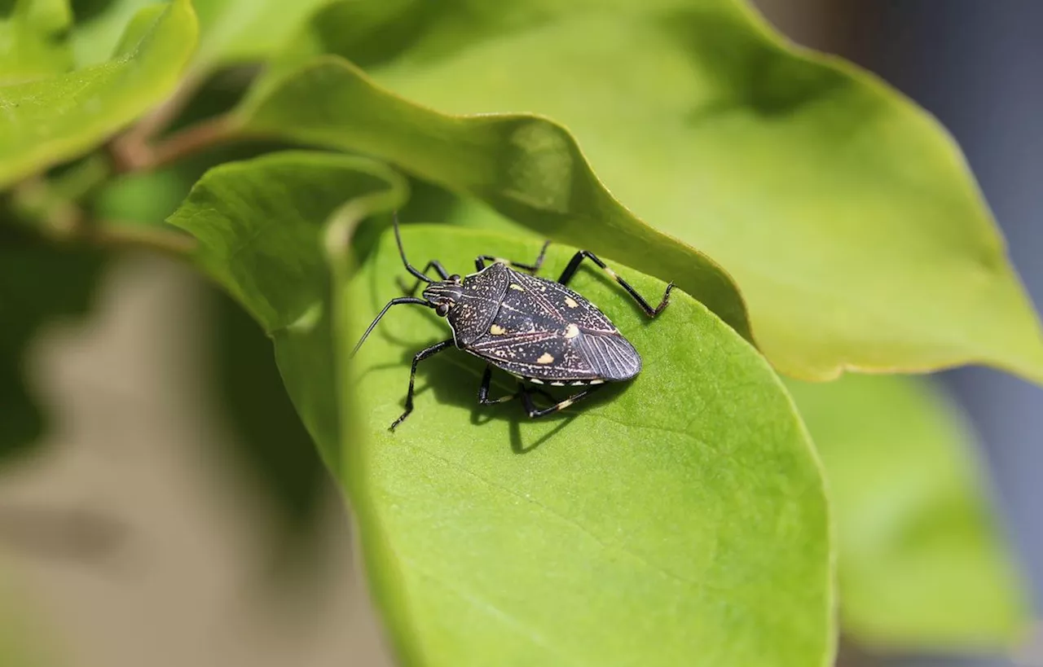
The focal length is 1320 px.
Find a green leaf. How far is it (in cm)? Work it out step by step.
Pixel: (486, 172)
Edges: (286, 85), (741, 297)
Apparent size = sqrt((741 - 286)**2 + (297 - 85)**2) = 502 px
Physical size ~ 3.5 cm
Distance from the camera = focal length * physical size / apparent size = 1320 * 3.5 / 502 = 9.2 cm
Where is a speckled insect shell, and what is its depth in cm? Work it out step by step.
Pixel: (535, 330)
Edges: (429, 287), (640, 369)
Apparent size = sqrt((640 - 429)**2 + (369 - 287)**2) = 226 px
Physical size ~ 1.9 cm
Distance from the camera = focal length * physical size / apparent size = 1320 * 1.9 / 226 = 11.1 cm
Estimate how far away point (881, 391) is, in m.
0.162
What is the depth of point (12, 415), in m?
0.135
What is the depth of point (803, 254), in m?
0.102
